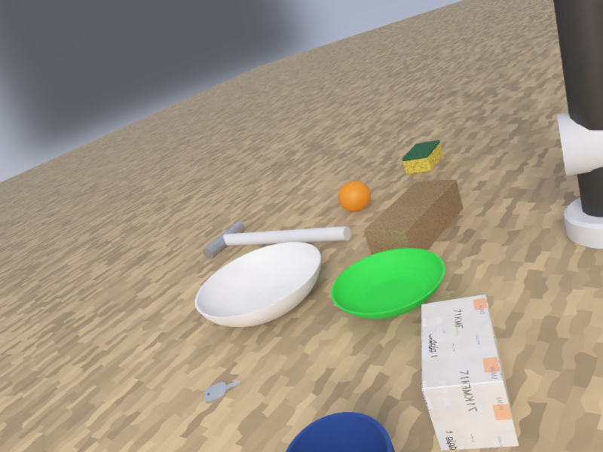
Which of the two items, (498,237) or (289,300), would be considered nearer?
(289,300)

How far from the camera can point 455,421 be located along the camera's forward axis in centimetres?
39.7

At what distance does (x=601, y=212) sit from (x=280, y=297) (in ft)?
1.430

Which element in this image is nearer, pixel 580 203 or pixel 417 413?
pixel 417 413

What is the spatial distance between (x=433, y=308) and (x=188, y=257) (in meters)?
0.670

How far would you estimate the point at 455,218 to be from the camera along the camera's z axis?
78.2 centimetres

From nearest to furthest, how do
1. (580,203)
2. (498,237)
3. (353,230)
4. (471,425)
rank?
1. (471,425)
2. (580,203)
3. (498,237)
4. (353,230)

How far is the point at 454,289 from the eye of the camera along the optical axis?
0.613 meters

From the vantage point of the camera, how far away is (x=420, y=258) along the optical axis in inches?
26.23

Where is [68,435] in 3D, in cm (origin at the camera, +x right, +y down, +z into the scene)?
(-29.6, 26.5, 61.9)

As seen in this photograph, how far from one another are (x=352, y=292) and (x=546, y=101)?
2.610ft

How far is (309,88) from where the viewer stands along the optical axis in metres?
2.792

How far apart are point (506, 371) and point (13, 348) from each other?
0.875m

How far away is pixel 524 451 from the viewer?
390 millimetres

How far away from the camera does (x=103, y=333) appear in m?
0.848

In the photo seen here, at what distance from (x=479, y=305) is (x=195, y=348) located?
0.413 meters

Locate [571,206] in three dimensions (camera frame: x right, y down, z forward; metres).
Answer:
(0.347, -0.026, 0.627)

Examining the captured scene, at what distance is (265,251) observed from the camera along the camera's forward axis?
81.3 centimetres

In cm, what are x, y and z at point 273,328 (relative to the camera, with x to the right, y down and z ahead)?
(-3.8, 14.2, 67.7)

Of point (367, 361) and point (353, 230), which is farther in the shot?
point (353, 230)

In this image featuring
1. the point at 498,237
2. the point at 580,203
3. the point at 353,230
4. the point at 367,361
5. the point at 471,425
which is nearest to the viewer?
the point at 471,425

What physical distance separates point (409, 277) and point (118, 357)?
0.458 metres

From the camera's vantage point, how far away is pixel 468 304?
0.463m
